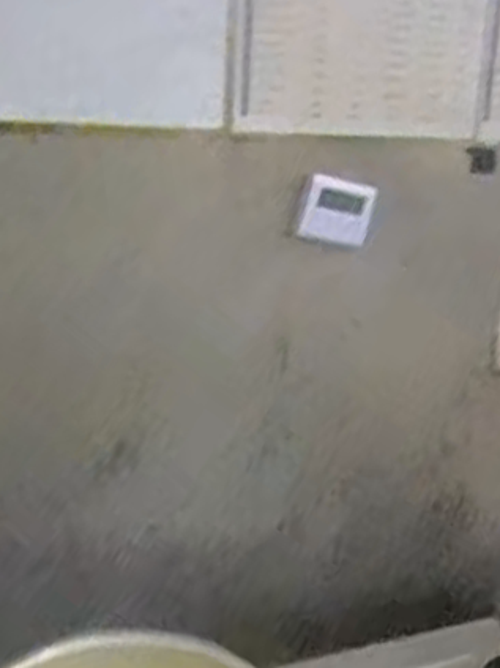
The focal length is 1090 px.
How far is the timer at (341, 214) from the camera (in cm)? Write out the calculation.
Edge pixels: (300, 203), (371, 219)
Actual size: about 6.1 cm
Size in the image = sqrt((371 - 300)^2 + (219 - 203)^2) = 73 px
Depth = focal length * actual size / size in the image = 1090 * 6.1 / 73 = 91.1 cm
